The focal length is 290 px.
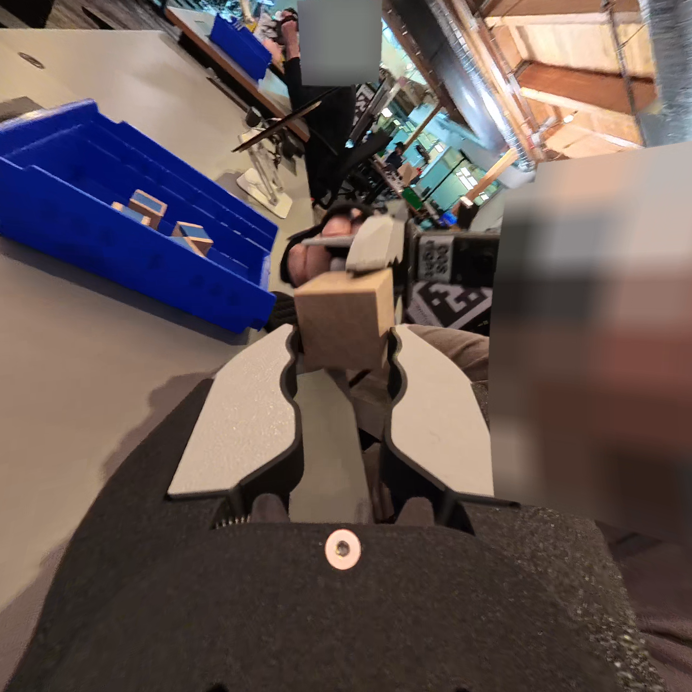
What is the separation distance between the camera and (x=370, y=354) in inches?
4.94

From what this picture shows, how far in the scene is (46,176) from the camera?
261 mm

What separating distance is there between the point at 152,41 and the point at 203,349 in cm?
150.0

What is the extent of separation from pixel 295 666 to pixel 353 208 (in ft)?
0.732

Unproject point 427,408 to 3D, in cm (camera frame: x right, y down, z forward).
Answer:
(2.3, 1.8, 8.3)

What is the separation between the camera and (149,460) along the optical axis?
0.067 m

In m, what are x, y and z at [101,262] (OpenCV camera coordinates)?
(-0.278, -0.095, 0.330)

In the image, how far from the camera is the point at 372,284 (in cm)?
12.2

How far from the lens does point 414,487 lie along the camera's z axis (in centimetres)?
6.8

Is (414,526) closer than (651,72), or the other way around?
(414,526)

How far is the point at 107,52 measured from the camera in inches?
31.75

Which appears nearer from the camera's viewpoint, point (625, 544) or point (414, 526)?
point (414, 526)

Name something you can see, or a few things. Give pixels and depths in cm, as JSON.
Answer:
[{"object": "blue bin", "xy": [123, 258], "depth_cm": 32.8}, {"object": "seated person", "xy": [329, 123], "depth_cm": 181.1}, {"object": "wooden cube", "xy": [342, 318], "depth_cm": 12.3}]

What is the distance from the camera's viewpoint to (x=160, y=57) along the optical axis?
1.067m

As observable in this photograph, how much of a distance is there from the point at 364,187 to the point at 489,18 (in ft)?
9.489

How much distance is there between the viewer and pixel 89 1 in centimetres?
272.2

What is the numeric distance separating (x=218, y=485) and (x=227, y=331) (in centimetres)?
40.3

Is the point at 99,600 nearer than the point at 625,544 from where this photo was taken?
Yes
